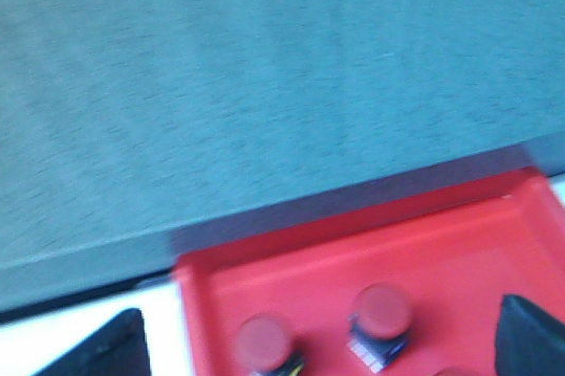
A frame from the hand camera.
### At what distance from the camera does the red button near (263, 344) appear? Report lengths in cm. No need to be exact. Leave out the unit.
33

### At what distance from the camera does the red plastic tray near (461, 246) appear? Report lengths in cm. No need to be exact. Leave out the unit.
45

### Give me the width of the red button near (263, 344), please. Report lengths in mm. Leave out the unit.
36

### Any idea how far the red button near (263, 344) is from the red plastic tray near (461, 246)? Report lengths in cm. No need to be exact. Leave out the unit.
21

